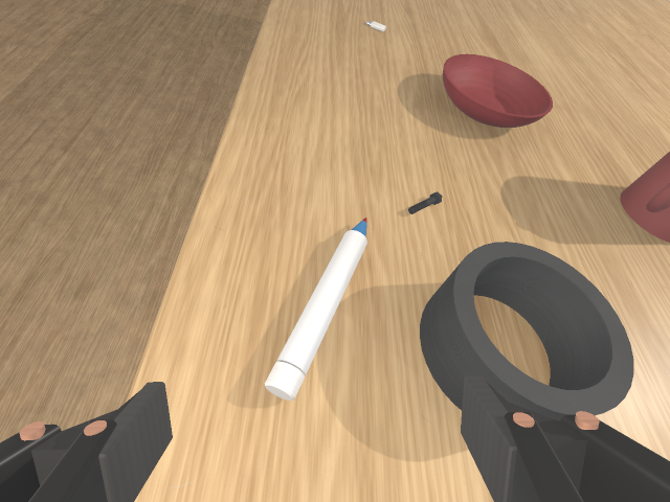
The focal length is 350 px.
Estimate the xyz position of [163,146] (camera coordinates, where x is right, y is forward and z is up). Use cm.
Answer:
(-68.7, 139.8, 41.8)

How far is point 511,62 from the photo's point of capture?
1.642 ft

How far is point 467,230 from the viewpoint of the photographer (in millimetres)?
282

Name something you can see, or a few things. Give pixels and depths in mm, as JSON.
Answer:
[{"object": "bolt", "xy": [426, 203], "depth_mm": 282}, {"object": "bowl", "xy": [494, 91], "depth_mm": 420}, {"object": "marker", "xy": [316, 316], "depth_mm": 195}, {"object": "plug", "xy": [377, 25], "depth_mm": 478}]

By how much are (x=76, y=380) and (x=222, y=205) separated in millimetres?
908

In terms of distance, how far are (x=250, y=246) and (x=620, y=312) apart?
0.276 metres

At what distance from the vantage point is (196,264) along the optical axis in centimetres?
22.0

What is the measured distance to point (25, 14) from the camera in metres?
1.770

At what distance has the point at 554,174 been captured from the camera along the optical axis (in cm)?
35.2

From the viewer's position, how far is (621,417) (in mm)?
211

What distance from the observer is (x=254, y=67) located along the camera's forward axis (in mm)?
367

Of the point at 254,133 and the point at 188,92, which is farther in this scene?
the point at 188,92

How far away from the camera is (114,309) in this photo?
0.988 meters

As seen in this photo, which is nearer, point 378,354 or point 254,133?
point 378,354

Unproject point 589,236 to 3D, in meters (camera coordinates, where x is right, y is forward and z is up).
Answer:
(0.223, 0.305, 0.012)

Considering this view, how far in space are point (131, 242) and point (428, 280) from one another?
3.728 feet

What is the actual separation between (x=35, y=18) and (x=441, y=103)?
2363mm

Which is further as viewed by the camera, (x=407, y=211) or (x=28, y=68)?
(x=28, y=68)
